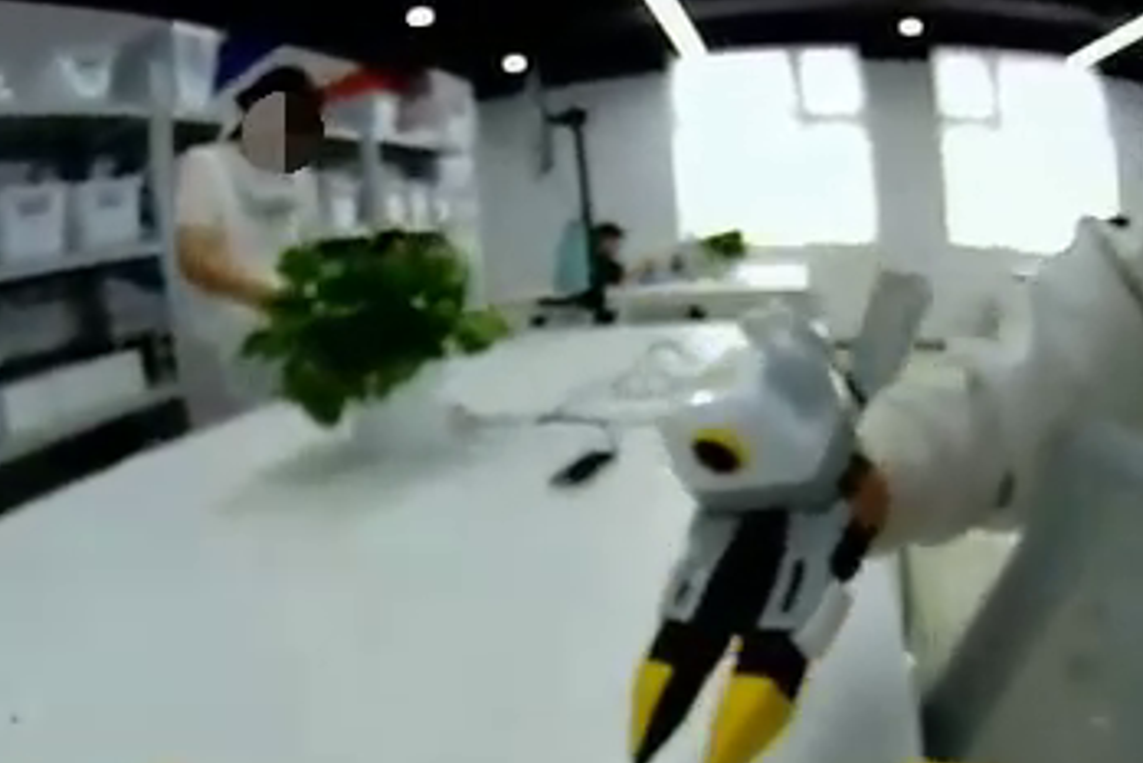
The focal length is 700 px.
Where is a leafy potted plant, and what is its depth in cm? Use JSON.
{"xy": [371, 312], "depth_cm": 84.2}
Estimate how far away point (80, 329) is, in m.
2.469
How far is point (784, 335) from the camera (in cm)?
26.8
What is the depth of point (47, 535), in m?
0.766
